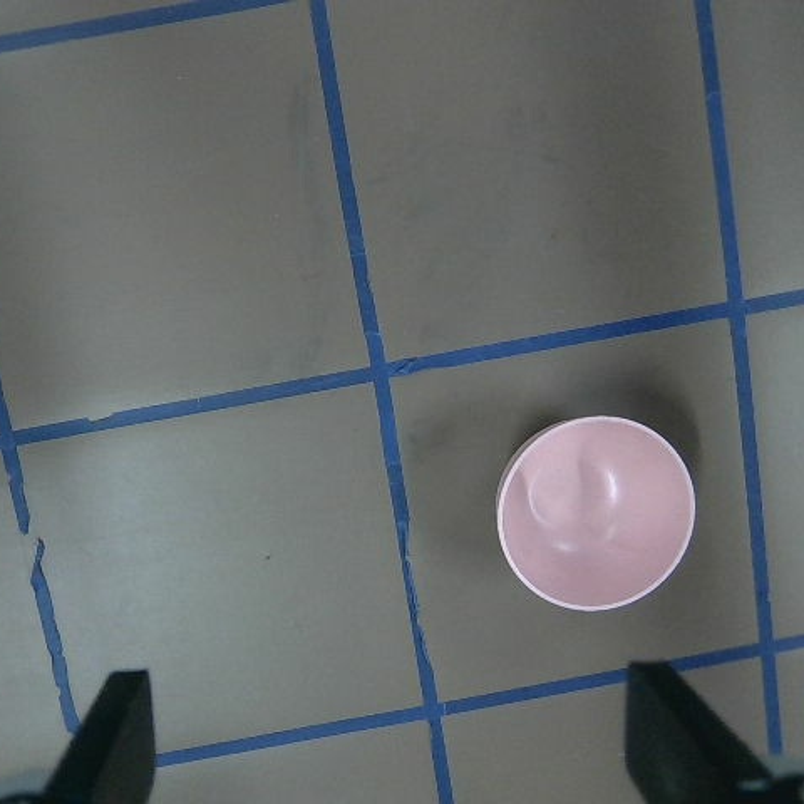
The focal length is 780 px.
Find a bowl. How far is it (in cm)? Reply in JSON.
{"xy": [597, 494], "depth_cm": 51.8}
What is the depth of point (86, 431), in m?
0.503
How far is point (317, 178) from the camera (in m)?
0.487
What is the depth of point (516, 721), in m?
0.543
